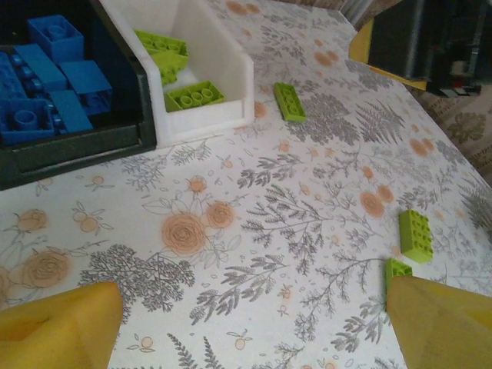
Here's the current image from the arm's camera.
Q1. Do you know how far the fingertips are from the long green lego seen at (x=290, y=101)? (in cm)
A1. 37.2 cm.

